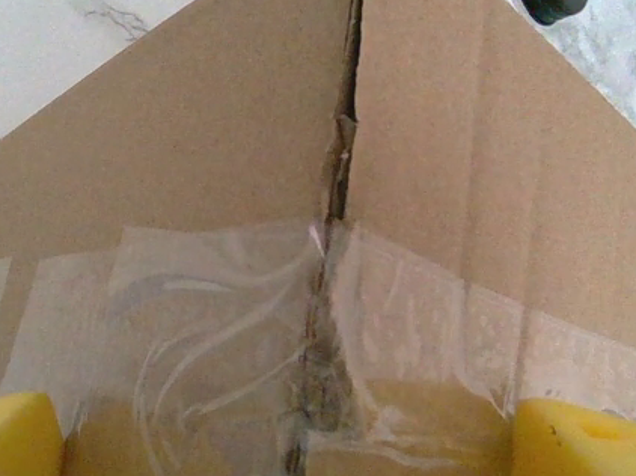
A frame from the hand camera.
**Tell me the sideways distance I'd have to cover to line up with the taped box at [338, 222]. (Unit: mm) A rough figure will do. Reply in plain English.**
It's 7 millimeters right.

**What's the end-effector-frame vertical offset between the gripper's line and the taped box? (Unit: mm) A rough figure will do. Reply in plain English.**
You need 41 millimeters up.

